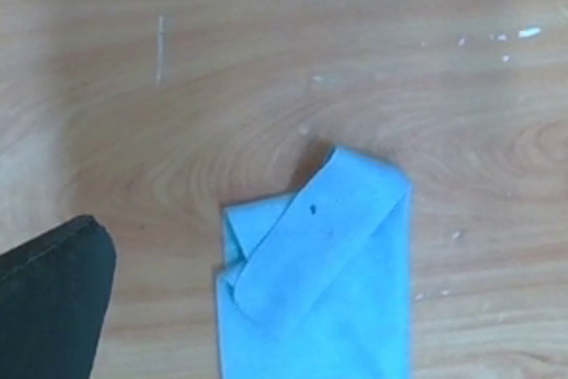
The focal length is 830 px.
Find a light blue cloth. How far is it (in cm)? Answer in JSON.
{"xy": [314, 243], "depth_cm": 28.2}
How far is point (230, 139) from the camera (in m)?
0.28
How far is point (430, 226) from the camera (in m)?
0.30
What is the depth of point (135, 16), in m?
0.27
